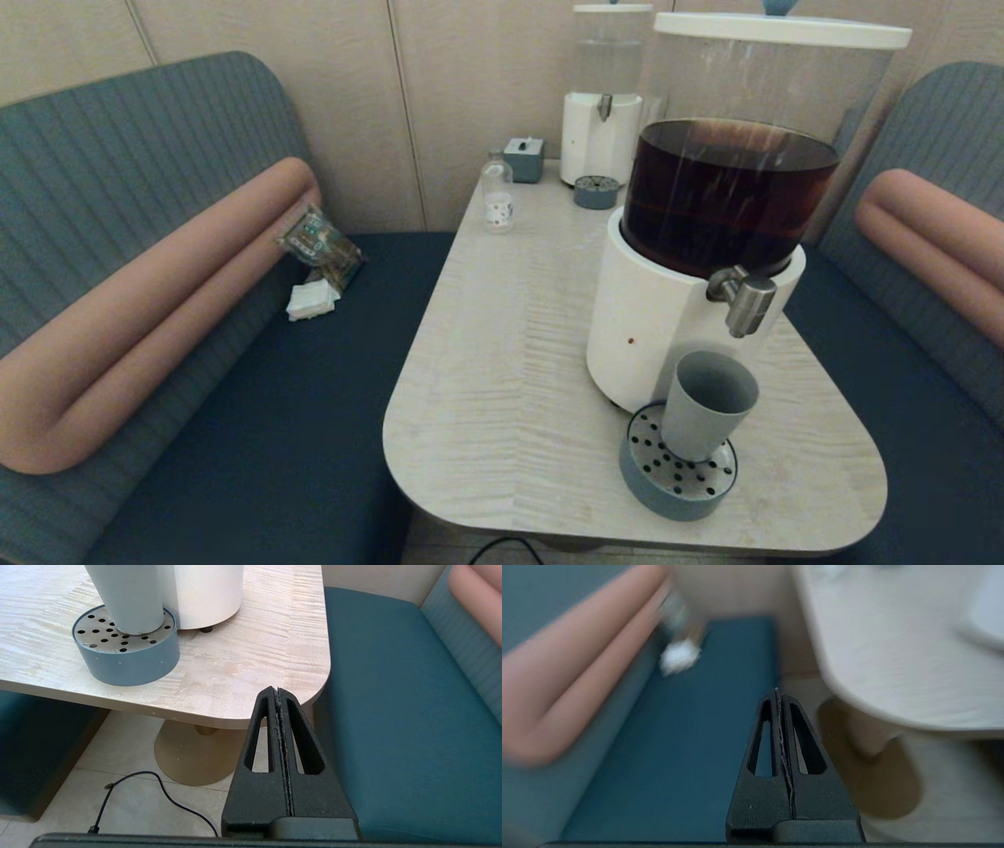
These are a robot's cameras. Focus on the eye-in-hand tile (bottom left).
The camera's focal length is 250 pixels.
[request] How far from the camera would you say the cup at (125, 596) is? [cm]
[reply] ~26 centimetres.
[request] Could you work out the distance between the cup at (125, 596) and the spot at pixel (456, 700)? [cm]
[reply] ~88 centimetres.
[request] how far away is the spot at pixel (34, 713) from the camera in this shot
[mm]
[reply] ~722 millimetres.
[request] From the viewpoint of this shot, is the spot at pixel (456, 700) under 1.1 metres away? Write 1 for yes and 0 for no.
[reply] 1
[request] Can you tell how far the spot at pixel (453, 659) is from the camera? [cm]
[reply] ~89 centimetres.
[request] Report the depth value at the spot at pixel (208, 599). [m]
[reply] ~0.36 metres.
